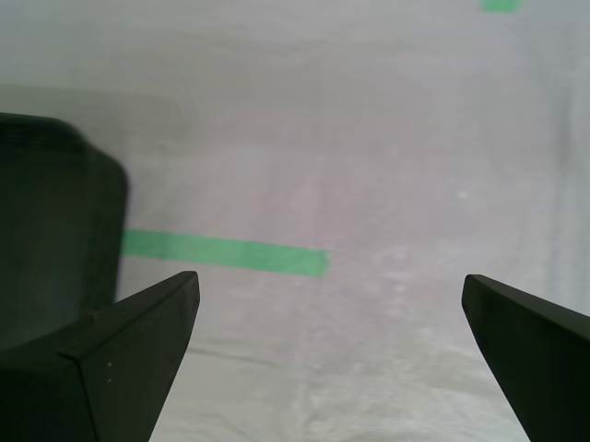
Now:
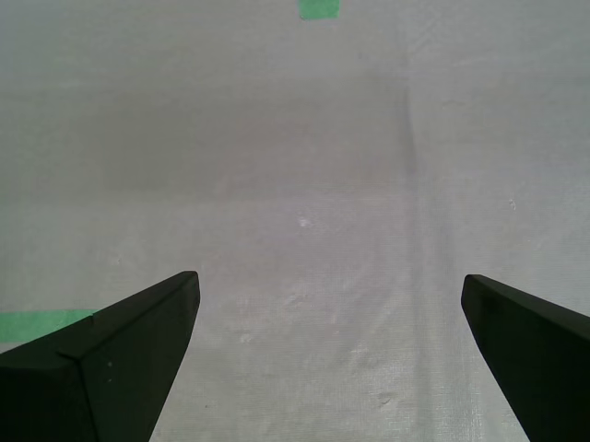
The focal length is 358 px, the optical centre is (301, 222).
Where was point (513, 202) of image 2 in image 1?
out of view
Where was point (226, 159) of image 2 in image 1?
[402, 128]
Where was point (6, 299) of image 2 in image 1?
[194, 224]
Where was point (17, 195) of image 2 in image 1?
[211, 133]
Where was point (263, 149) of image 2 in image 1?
[435, 124]
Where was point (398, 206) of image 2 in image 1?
[546, 193]
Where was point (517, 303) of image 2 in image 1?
on the gripper
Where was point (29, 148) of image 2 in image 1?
[224, 91]
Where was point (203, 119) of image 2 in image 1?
[385, 88]
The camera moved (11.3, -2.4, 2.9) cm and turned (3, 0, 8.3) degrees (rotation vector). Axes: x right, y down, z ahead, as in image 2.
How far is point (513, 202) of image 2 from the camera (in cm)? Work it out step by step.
In image 1: out of view, so can't triangulate
Estimated depth ≈ 23.6 cm
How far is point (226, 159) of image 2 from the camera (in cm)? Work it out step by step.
In image 1: (402, 128)
Lens distortion: small
Corrected for the turn = (402, 128) rotated by (-3, 0, -8.3) degrees = (388, 134)
Parallax in x = 388 − 226 = 162 px
Pixels from centre = 388 − 301 = 87 px
Depth = (focal length × move right − pixels from centre × move ahead) ÷ parallax = (358 × 11.3 − 87 × 2.9) ÷ 162 = (4045.4 − 252.3) ÷ 162 = 3793.1 ÷ 162 = 23.4 cm
